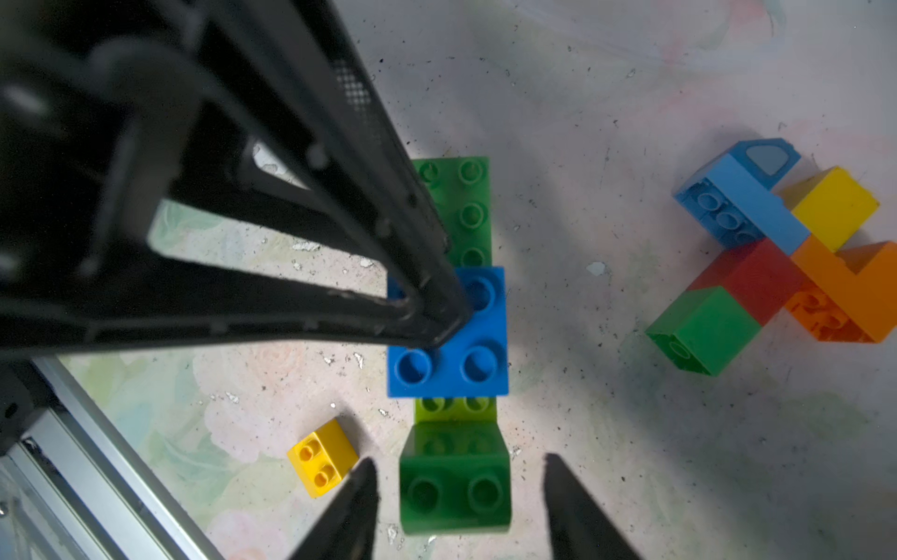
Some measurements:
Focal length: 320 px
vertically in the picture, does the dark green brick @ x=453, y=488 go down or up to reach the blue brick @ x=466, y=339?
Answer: up
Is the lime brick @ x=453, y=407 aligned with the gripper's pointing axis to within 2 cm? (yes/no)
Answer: Yes.
